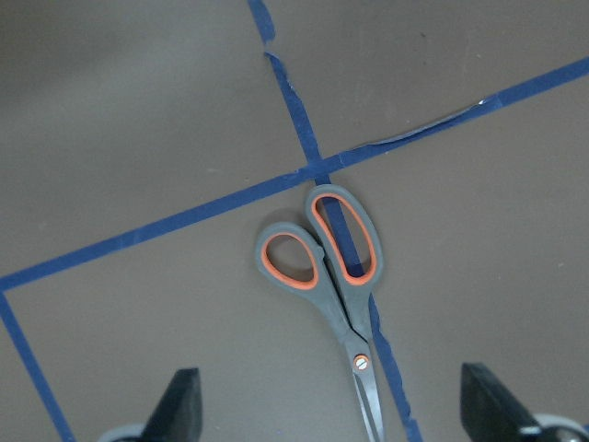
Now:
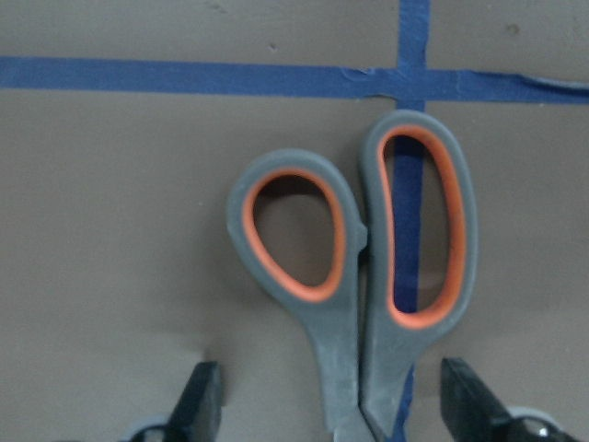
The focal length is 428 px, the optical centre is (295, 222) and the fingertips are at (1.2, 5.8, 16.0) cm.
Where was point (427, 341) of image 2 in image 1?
[370, 287]
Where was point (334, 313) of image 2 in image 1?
[321, 290]
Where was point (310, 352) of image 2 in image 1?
[316, 311]
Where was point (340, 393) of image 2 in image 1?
[339, 325]
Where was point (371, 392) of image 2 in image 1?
[354, 320]
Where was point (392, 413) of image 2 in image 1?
[368, 327]
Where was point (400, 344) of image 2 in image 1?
[358, 293]
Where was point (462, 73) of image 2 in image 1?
[341, 154]
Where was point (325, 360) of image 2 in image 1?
[325, 312]
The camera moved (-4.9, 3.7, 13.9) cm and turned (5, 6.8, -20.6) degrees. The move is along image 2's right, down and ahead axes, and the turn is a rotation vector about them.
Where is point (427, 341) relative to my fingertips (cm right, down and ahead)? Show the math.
Same point in image 1: (370, 287)
Lens distortion: small
With the camera's turn undone = (370, 287) rotated by (-5, -6.8, 20.6) degrees = (286, 338)
Disparity in x = 286 − 427 = -141 px
Pixels from centre = 286 − 295 = -9 px
Depth = (focal length × move right − pixels from centre × move ahead) / disparity = (428 × (-4.9) − (-9) × 13.9) / (-141) = (-2097.2 − (-125.1)) / (-141) = -1972.1 / (-141) = 14.0 cm
Right of the camera = (x − centre x) × depth / focal length = (427 − 295) × 14.0 / 428 = 4.3 cm
Down from the camera = (y − centre y) × depth / focal length = (341 − 222) × 14.0 / 428 = 3.9 cm
Offset = (right, down, depth) − fingertips = (4.3, 3.9, 14.0) − (1.2, 5.8, 16.0) = (3.1, -1.9, -2.0) cm
Is that point where the fingertips would close? no
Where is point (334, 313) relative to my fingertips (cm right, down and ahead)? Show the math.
Same point in image 1: (321, 290)
Lens distortion: small
With the camera's turn undone = (321, 290) rotated by (-5, -6.8, 20.6) degrees = (238, 324)
Disparity in x = 238 − 334 = -96 px
Pixels from centre = 238 − 295 = -57 px
Depth = (focal length × move right − pixels from centre × move ahead) / disparity = (428 × (-4.9) − (-57) × 13.9) / (-96) = (-2097.2 − (-792.3)) / (-96) = -1304.9 / (-96) = 13.6 cm
Right of the camera = (x − centre x) × depth / focal length = (334 − 295) × 13.6 / 428 = 1.2 cm
Down from the camera = (y − centre y) × depth / focal length = (313 − 222) × 13.6 / 428 = 2.9 cm
Offset = (right, down, depth) − fingertips = (1.2, 2.9, 13.6) − (1.2, 5.8, 16.0) = (0.0, -2.9, -2.4) cm
Is that point where the fingertips would close? no
